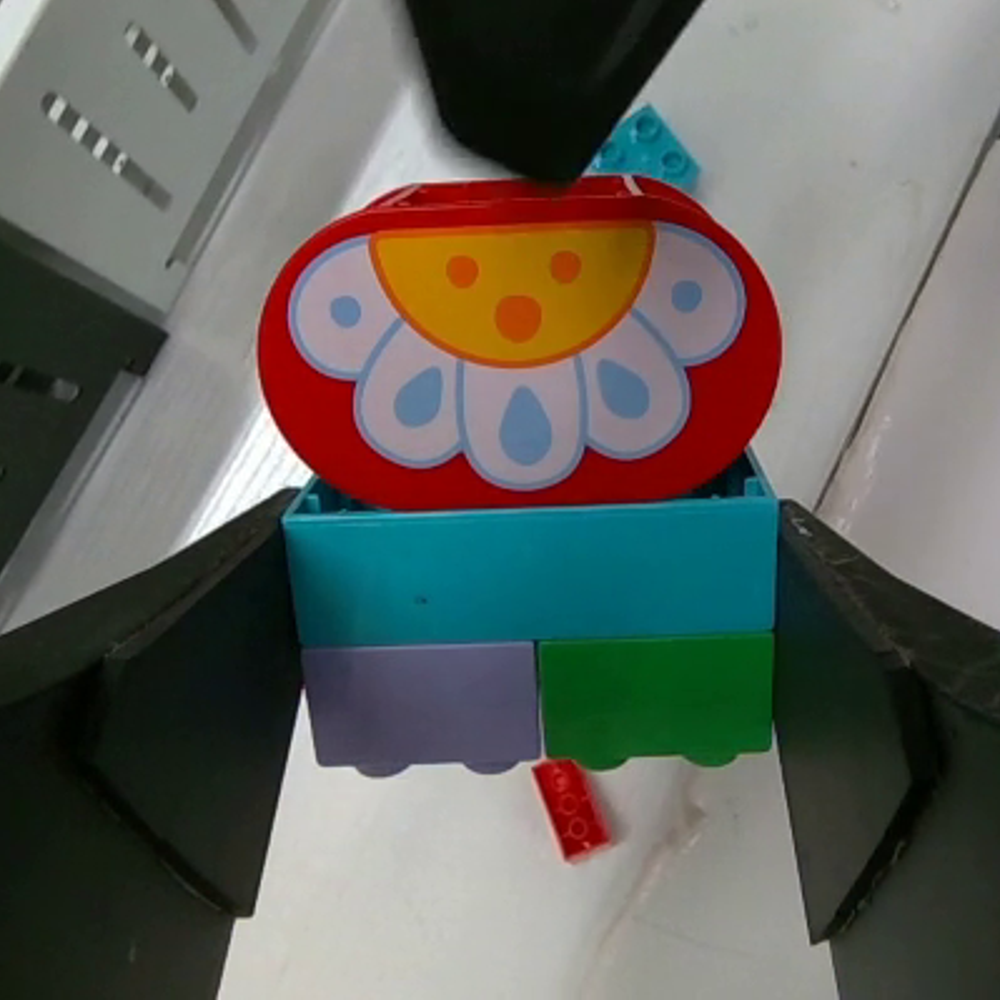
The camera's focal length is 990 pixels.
Judging from the image, how far is the green brick at pixel (667, 697) from the light blue lego at pixel (682, 567)?
=> 20 millimeters
What's the span of the green brick at pixel (667, 697) along its longest direction?
=> 31 millimeters
How long is the lilac brick at pixel (399, 705) at its longest point?
=> 31 millimeters
